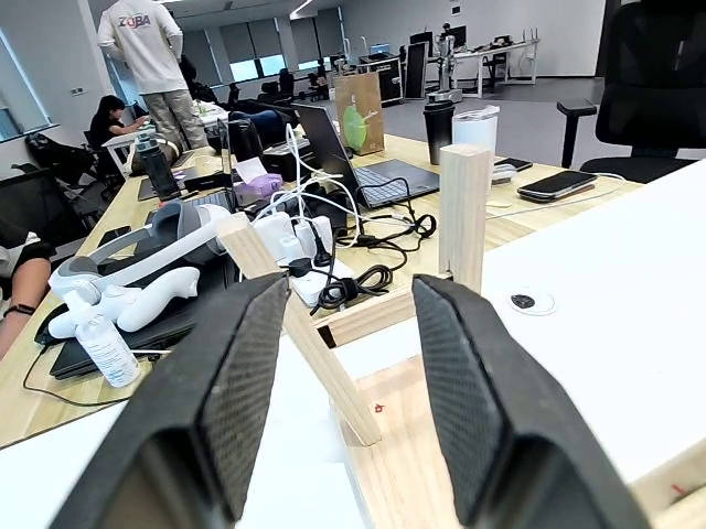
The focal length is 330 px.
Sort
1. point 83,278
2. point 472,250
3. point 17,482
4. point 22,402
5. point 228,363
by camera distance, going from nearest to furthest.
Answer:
point 228,363 < point 472,250 < point 17,482 < point 22,402 < point 83,278

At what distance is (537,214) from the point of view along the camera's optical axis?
603mm

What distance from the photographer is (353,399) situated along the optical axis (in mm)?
238

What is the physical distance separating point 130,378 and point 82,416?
5.7 centimetres

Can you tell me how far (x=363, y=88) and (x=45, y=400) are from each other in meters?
1.127

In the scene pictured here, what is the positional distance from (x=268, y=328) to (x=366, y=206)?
2.185 ft

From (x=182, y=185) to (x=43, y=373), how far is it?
0.792 metres

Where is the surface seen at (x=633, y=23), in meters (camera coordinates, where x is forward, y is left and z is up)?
(1.200, -1.042, 0.920)

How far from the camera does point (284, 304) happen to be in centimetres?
9.4

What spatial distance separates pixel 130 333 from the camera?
45.2 centimetres

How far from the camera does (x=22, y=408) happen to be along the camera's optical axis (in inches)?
15.27

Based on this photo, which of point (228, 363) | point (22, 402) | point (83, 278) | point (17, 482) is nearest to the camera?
point (228, 363)

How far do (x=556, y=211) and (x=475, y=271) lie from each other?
49.7cm

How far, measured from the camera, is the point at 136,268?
46.9cm

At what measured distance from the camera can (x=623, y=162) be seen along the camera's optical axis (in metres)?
1.317

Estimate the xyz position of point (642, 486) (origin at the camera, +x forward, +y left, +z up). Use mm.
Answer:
(237, -209, -153)

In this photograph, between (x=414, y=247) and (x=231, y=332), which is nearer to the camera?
(x=231, y=332)

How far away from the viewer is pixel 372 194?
2.524ft

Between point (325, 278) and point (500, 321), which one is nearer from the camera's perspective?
point (500, 321)

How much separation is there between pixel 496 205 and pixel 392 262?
27.4 cm

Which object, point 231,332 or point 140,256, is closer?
point 231,332

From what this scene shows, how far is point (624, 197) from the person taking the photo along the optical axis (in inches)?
23.34

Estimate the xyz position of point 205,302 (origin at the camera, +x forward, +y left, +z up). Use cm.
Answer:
(48.2, 20.9, -4.1)
